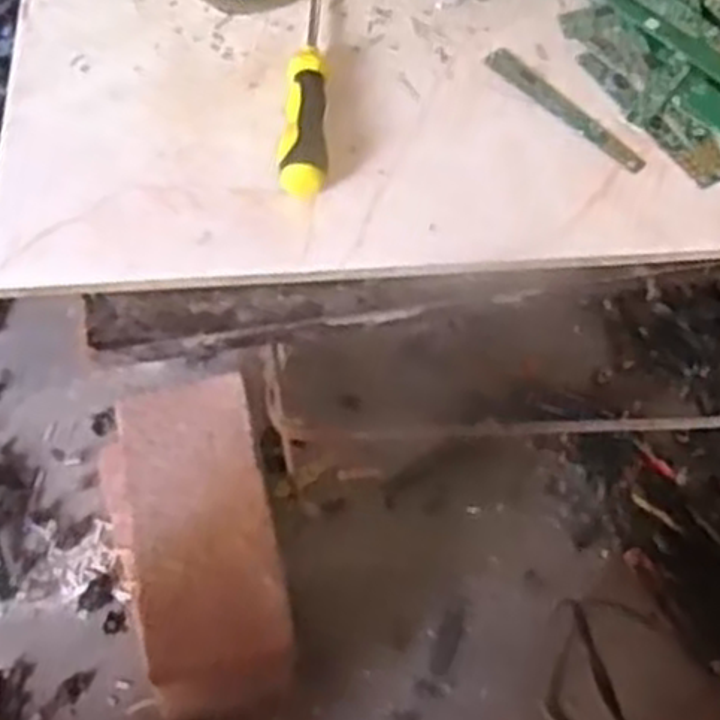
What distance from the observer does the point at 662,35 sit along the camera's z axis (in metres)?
0.531

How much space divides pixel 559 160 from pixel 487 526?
1.441 feet

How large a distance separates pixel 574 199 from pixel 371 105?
109 millimetres

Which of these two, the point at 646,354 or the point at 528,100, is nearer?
the point at 528,100

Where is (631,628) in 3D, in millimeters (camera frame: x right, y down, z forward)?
(212, 209, 842)

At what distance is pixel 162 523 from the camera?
2.616 feet

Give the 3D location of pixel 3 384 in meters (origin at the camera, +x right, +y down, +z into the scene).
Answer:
(-0.294, 0.020, 0.956)

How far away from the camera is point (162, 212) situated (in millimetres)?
502

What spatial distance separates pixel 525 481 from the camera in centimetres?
89.0

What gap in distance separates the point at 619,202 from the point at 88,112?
0.251 m

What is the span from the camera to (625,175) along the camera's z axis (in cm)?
50.6

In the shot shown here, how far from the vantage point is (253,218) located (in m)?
0.502

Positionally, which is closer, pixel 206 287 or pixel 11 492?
pixel 206 287

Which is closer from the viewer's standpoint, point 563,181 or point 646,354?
point 563,181

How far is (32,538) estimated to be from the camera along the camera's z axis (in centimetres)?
88.4

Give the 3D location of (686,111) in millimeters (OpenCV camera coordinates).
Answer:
(158, -120, 515)

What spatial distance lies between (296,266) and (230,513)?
348mm

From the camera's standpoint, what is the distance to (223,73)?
1.760 feet

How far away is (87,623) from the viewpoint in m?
0.847

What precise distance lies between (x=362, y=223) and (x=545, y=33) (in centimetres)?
14.5

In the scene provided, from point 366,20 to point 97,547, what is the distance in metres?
0.497
